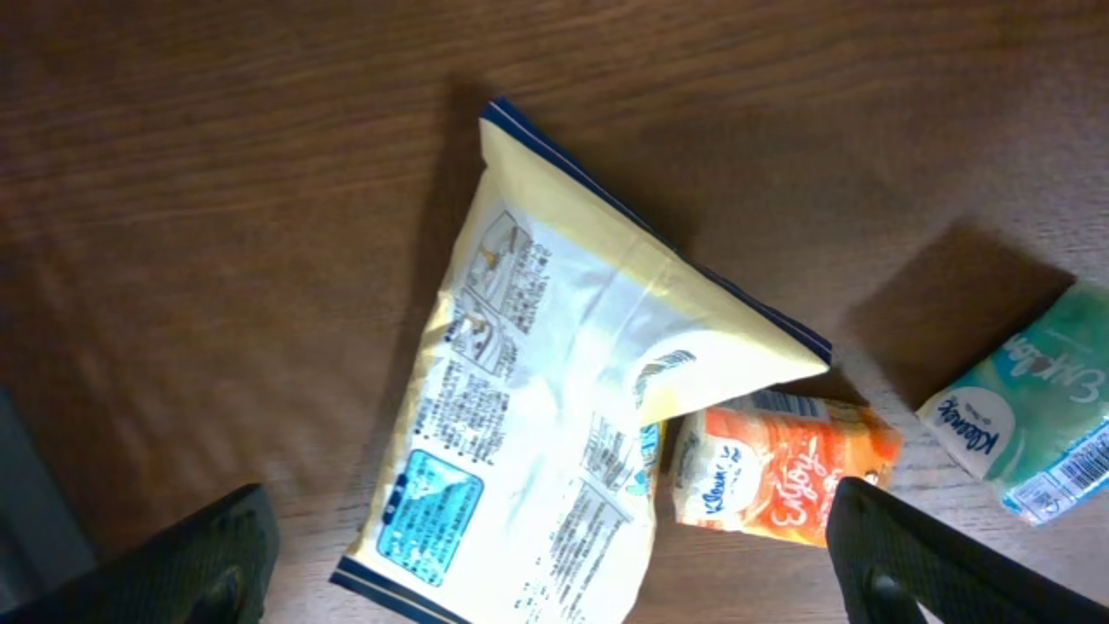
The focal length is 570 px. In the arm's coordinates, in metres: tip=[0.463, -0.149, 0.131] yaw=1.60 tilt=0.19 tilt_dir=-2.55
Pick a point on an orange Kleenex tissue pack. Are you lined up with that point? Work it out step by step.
Orange Kleenex tissue pack: pixel (771, 448)
Spot straight below the gripper: (580, 350)
Offset right in the image: about 0.069 m
Offset up in the image: about -0.047 m
Image right, in the arm's axes = (cos(yaw), sin(yaw)) = (cos(1.60), sin(1.60)) = (-0.029, 1.000)
Image up, in the arm's axes = (-sin(yaw), cos(yaw)) = (-1.000, -0.029)
Move = offset right * image right + offset up * image up = 0.069 * (-0.029, 1.000) + (-0.047) * (-1.000, -0.029) = (0.045, 0.070) m
Target = tip + move = (0.463, -0.149) + (0.045, 0.070) = (0.508, -0.079) m
Distance to move = sqrt(0.045^2 + 0.070^2) = 0.083 m
Lined up (within 0.02 m)? 0.083 >= 0.02, so no
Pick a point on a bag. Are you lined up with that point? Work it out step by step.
Bag: pixel (591, 337)
Spot straight below the gripper: (580, 350)
Offset right in the image: about 0.003 m
Offset up in the image: about 0.005 m
Image right, in the arm's axes = (cos(yaw), sin(yaw)) = (cos(1.60), sin(1.60)) = (-0.029, 1.000)
Image up, in the arm's axes = (-sin(yaw), cos(yaw)) = (-1.000, -0.029)
Move = offset right * image right + offset up * image up = 0.003 * (-0.029, 1.000) + 0.005 * (-1.000, -0.029) = (-0.005, 0.003) m
Target = tip + move = (0.463, -0.149) + (-0.005, 0.003) = (0.458, -0.146) m
Distance to move = sqrt((-0.005)^2 + 0.003^2) = 0.006 m
Lined up (within 0.02 m)? 0.006 < 0.02, so yes
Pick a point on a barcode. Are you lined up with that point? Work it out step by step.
Barcode: pixel (794, 406)
Spot straight below the gripper: (580, 350)
Offset right in the image: about 0.079 m
Offset up in the image: about -0.035 m
Image right, in the arm's axes = (cos(yaw), sin(yaw)) = (cos(1.60), sin(1.60)) = (-0.029, 1.000)
Image up, in the arm's axes = (-sin(yaw), cos(yaw)) = (-1.000, -0.029)
Move = offset right * image right + offset up * image up = 0.079 * (-0.029, 1.000) + (-0.035) * (-1.000, -0.029) = (0.033, 0.080) m
Target = tip + move = (0.463, -0.149) + (0.033, 0.080) = (0.496, -0.069) m
Distance to move = sqrt(0.033^2 + 0.080^2) = 0.087 m
Lined up (within 0.02 m)? 0.087 >= 0.02, so no
